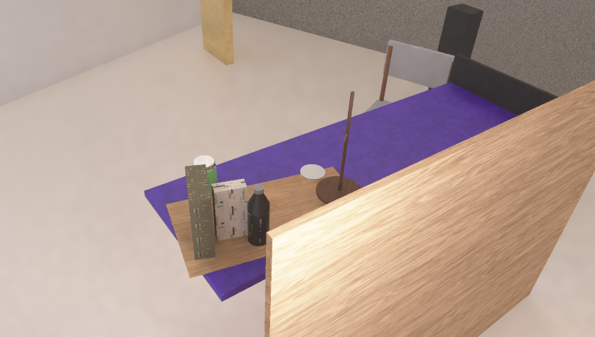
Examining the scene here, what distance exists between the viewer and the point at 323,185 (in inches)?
62.73

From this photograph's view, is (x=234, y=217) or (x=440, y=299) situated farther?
(x=440, y=299)

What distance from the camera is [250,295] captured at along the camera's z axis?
229.2 cm

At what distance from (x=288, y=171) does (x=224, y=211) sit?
0.407m

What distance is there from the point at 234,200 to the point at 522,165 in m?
0.845

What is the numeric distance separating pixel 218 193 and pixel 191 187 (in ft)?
0.257

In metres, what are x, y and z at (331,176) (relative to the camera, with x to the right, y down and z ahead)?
(0.117, 0.028, 1.637)

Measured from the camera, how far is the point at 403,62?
2.796 metres

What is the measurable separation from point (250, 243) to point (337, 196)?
343mm

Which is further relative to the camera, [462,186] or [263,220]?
[263,220]

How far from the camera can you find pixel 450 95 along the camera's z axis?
221.8 cm

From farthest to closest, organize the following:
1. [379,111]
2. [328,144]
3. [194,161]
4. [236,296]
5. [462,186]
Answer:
1. [236,296]
2. [379,111]
3. [328,144]
4. [194,161]
5. [462,186]

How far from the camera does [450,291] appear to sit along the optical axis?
1586mm

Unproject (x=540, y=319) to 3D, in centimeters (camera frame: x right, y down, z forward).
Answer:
(116.1, 72.2, 226.6)

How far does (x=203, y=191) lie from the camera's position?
1.226 metres

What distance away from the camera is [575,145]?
1607mm

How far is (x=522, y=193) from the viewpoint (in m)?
1.525
